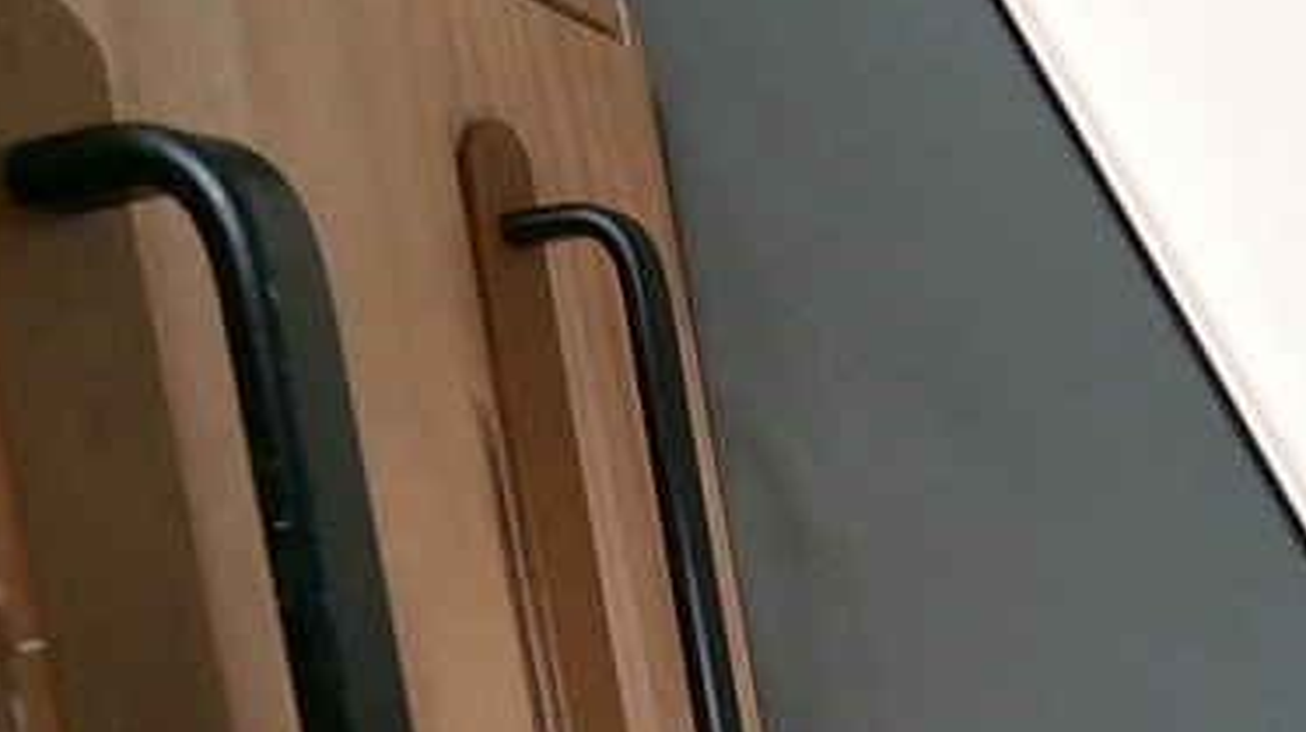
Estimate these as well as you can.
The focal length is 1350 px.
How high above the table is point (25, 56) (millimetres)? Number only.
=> 263
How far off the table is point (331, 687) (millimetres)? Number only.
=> 266
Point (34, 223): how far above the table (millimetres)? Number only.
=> 268
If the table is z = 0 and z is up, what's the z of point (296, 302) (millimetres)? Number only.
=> 260
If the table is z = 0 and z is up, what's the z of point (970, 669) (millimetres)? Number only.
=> 0
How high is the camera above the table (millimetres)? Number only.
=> 405
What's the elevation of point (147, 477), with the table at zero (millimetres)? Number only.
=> 258
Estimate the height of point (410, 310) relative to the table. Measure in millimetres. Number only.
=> 179
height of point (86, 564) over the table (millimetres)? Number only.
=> 272
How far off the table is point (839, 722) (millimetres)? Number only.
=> 0
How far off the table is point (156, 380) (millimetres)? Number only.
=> 252
